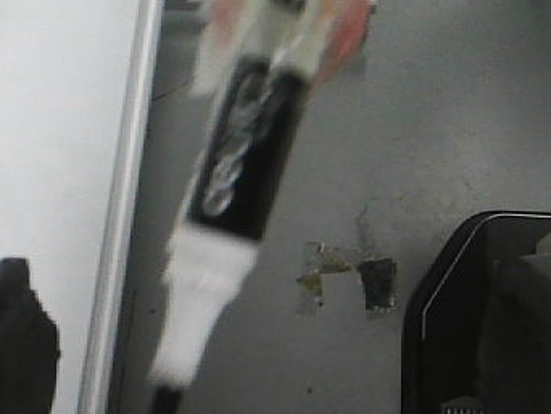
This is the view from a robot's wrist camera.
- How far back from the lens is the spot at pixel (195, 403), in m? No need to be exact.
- The camera is 1.10 m from the spot at pixel (195, 403).
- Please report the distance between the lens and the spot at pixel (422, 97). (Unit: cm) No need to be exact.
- I'd say 119 cm.
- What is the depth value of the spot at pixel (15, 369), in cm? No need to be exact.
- 10 cm or so.
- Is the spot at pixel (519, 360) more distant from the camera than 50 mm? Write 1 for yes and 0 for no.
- 1
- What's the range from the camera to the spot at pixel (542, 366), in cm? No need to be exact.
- The spot at pixel (542, 366) sits about 10 cm away.
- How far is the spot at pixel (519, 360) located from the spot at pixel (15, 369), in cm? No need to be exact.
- Around 6 cm, point to point.
